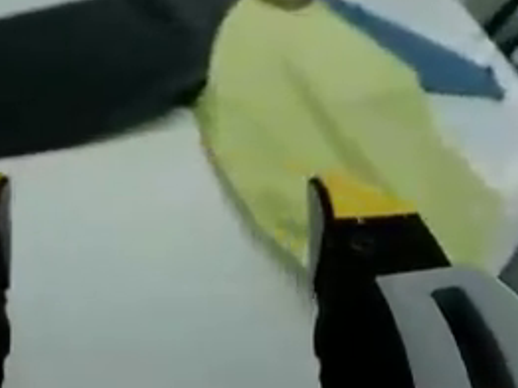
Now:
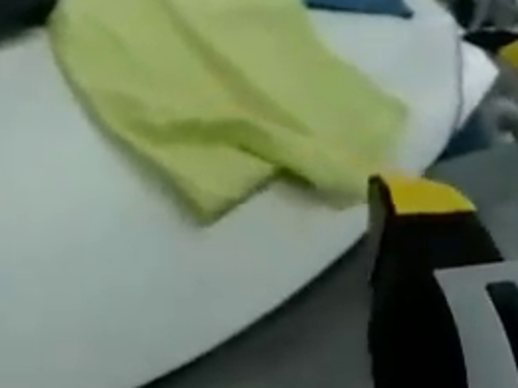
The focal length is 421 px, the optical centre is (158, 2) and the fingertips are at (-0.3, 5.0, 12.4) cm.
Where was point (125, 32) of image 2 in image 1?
[267, 116]
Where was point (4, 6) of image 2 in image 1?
[151, 83]
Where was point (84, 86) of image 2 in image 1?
[236, 183]
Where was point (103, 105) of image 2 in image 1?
[256, 205]
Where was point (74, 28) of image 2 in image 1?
[221, 112]
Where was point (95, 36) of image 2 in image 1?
[242, 122]
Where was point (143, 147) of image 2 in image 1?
[287, 246]
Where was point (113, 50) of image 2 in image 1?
[259, 138]
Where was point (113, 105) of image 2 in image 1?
[264, 205]
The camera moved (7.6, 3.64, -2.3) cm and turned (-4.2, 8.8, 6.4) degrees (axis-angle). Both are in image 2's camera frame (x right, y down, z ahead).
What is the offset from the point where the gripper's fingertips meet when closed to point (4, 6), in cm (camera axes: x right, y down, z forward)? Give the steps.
In image 1: (151, 83)
Lens distortion: too large to triangulate
Estimated depth ≈ 32.6 cm
Right of the camera ≈ -12.5 cm
Down from the camera ≈ 0.4 cm
From the fingertips = (right, down, depth) - fingertips = (-12.5, 0.4, 32.6) - (-0.3, 5.0, 12.4) = (-12.2, -4.6, 20.2) cm
Would the fingertips close on that exact spot? no
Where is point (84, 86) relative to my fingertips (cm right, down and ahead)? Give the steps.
In image 1: (236, 183)
Lens distortion: too large to triangulate
Estimated depth ≈ 29.8 cm
Right of the camera ≈ -5.4 cm
Down from the camera ≈ 6.1 cm
From the fingertips = (right, down, depth) - fingertips = (-5.4, 6.1, 29.8) - (-0.3, 5.0, 12.4) = (-5.1, 1.1, 17.4) cm
Would the fingertips close on that exact spot? no
